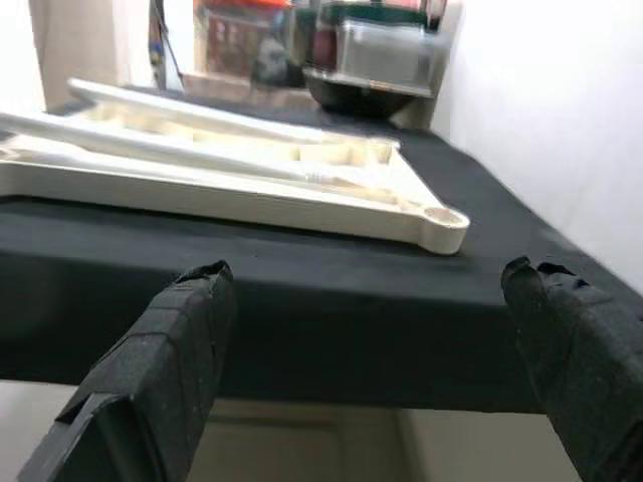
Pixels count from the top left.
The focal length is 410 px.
which nearer pixel (82,256) or pixel (353,185) ... pixel (82,256)
pixel (141,275) depth ... 291 mm
line length pixel (82,256) to pixel (450,143) ... 876 mm
estimated depth of pixel (41,259) ... 287 mm
estimated 3D distance, pixel (412,185) to pixel (353,185) ... 84 mm
more remote of pixel (592,169) and pixel (450,143) ... pixel (450,143)
camera range to pixel (412,185) ... 497 mm
